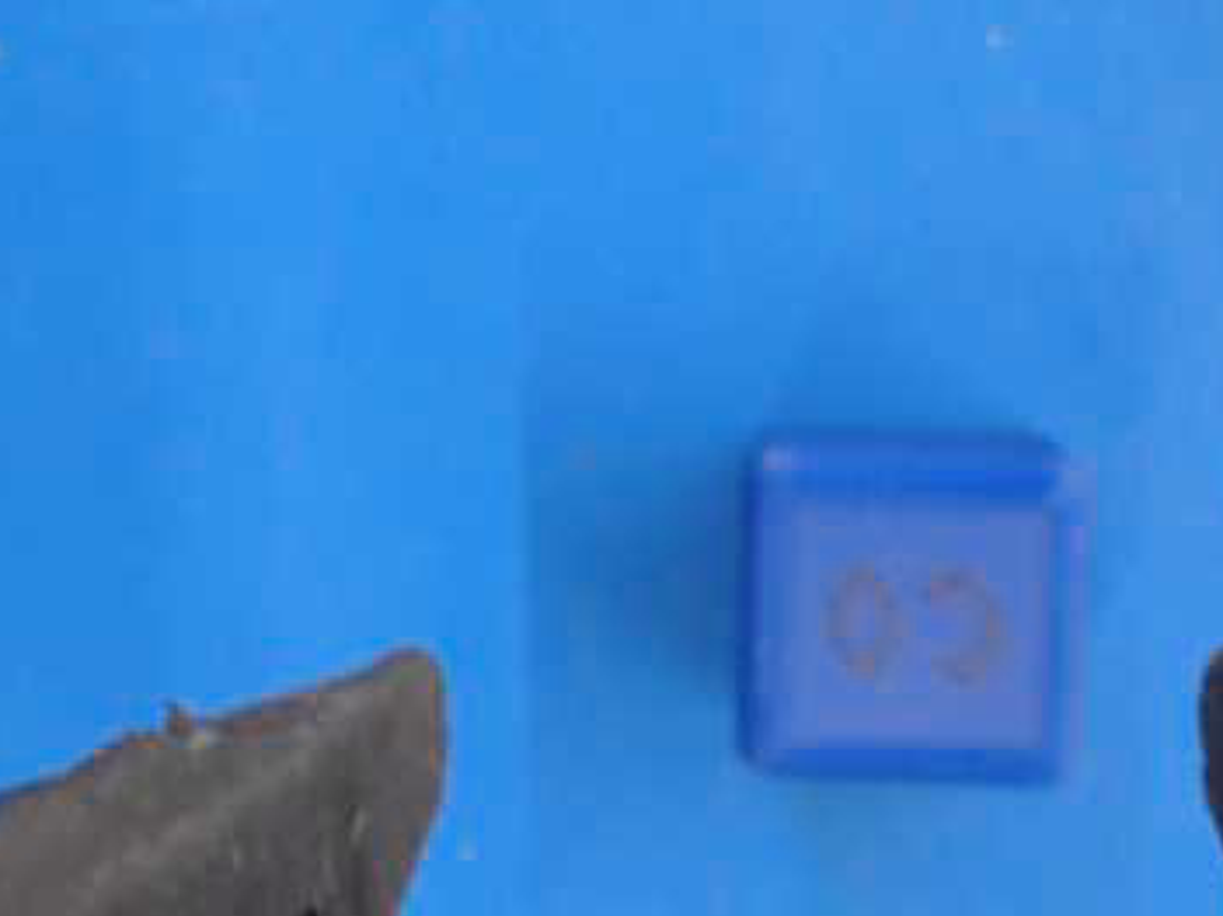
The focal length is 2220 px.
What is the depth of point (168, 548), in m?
0.304
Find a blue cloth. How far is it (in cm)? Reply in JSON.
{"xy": [824, 113], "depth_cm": 30.1}
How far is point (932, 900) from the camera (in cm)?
31.2
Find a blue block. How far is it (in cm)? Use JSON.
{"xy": [911, 604], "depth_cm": 26.7}
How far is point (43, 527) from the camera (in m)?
0.304
